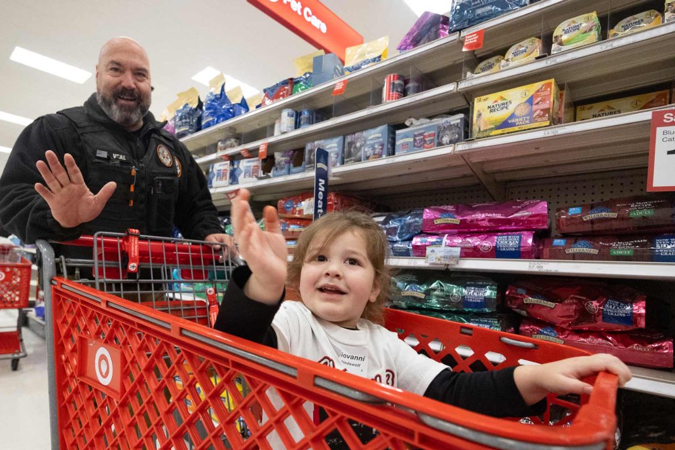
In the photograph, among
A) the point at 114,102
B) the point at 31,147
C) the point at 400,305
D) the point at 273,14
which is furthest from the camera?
the point at 273,14

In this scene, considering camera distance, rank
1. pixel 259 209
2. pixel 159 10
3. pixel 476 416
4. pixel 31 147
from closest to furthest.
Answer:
pixel 476 416, pixel 31 147, pixel 259 209, pixel 159 10

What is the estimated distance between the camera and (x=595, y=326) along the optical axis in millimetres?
1538

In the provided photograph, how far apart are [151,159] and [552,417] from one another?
1.96 metres

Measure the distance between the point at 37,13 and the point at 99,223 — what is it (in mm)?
4810

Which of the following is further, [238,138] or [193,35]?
[193,35]

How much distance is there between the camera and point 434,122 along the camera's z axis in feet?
6.27

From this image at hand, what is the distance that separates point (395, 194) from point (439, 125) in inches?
32.2

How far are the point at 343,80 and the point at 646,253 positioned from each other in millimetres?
1690

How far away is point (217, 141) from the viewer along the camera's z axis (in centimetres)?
379

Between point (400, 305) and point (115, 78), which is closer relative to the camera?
point (115, 78)

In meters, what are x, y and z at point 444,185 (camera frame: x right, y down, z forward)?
(0.65, -0.24, 2.35)

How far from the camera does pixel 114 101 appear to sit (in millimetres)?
1582

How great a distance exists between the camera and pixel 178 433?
568 millimetres

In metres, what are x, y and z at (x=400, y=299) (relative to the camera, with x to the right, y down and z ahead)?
(0.33, 0.39, 2.02)

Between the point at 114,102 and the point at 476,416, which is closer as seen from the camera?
the point at 476,416

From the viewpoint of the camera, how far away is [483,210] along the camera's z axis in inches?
72.2

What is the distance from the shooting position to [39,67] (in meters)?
5.71

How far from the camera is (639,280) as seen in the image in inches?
70.3

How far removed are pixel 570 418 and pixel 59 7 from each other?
5841 millimetres

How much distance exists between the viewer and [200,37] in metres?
4.83

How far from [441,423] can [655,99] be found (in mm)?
1965

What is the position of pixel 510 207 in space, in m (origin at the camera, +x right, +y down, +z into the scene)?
(0.79, -0.08, 1.78)
